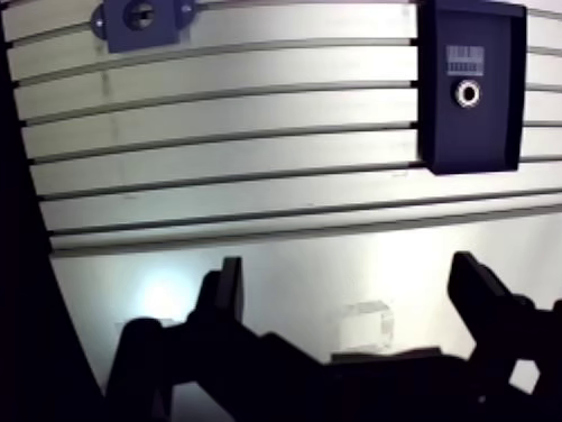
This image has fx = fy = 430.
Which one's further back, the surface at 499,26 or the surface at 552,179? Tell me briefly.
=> The surface at 552,179 is further.
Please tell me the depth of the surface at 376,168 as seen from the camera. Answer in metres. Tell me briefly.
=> Maybe 0.513 m.
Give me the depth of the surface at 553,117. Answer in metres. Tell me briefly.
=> Roughly 0.496 m.
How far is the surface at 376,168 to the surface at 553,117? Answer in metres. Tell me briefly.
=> 0.272 m or so.
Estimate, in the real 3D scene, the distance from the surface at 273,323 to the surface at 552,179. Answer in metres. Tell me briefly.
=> Roughly 0.454 m.
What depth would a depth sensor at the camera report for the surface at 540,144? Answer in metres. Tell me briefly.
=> Roughly 0.511 m.
